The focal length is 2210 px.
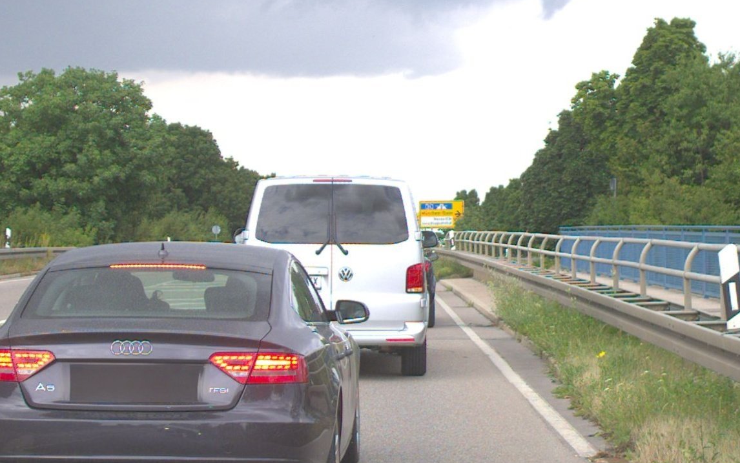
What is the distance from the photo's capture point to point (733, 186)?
61801 millimetres

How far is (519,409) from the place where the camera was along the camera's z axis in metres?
18.0

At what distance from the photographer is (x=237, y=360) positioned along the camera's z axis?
9979mm

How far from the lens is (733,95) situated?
2504 inches

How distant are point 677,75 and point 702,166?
2897 mm

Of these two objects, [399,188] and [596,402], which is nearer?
[596,402]

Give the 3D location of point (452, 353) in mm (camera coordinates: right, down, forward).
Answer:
(941, 1386, 25358)

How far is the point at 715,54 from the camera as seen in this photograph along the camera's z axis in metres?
66.4

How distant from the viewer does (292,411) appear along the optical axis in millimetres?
9961

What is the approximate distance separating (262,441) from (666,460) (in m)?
3.98

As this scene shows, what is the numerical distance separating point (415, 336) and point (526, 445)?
5.64 metres

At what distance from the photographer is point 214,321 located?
10426mm

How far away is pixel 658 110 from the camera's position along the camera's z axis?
213 feet

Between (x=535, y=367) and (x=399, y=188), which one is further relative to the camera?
(x=535, y=367)

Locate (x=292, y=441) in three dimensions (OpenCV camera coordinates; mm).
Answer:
(-348, 938, 9940)

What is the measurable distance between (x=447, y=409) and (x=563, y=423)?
140 cm

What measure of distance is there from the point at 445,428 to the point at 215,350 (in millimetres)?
6667

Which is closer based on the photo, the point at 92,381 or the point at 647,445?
the point at 92,381

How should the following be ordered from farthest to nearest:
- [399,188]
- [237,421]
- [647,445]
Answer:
[399,188] → [647,445] → [237,421]

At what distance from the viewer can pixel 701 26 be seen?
66.7m

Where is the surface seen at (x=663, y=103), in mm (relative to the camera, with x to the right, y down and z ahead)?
(8662, -3758, 65365)

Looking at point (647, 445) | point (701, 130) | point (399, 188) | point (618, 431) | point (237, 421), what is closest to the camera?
point (237, 421)

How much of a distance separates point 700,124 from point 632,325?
139ft
